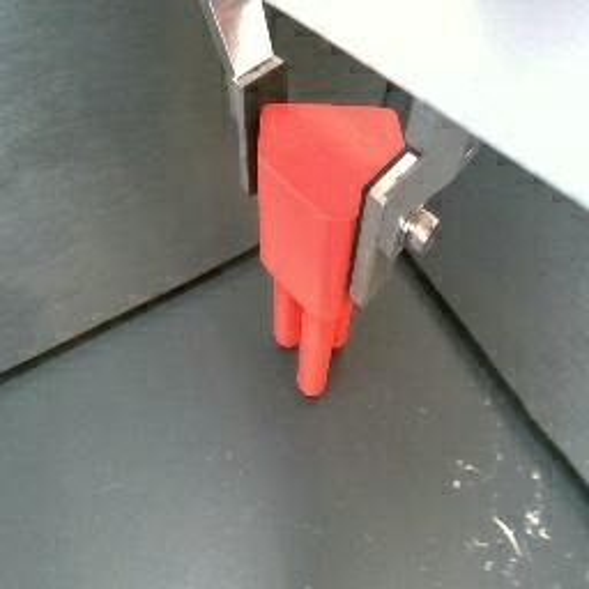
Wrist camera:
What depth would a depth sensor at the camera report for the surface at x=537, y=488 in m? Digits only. 0.177
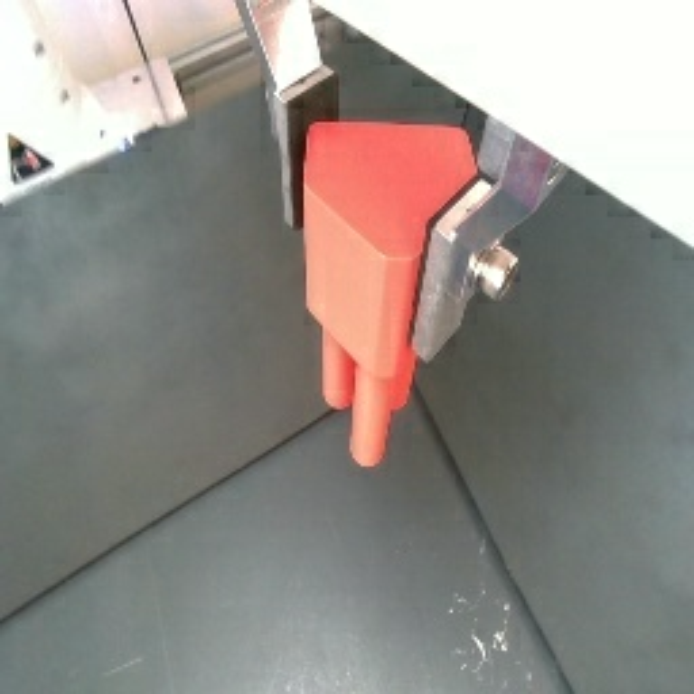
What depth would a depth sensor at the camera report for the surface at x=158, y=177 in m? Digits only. 0.309
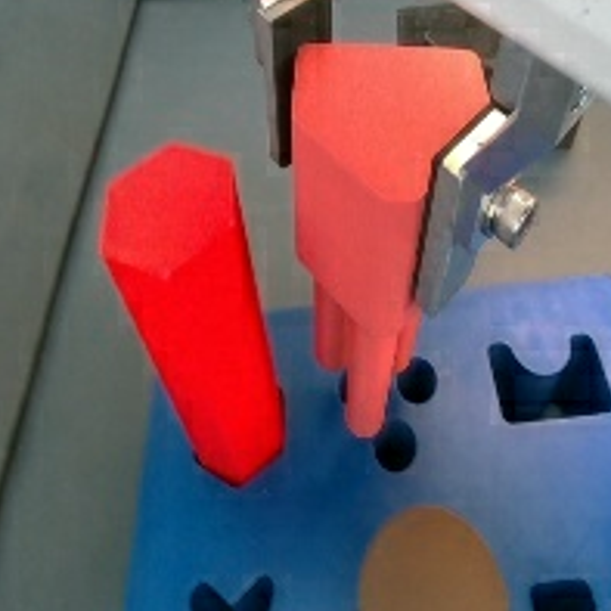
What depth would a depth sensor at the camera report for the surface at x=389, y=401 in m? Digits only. 0.217
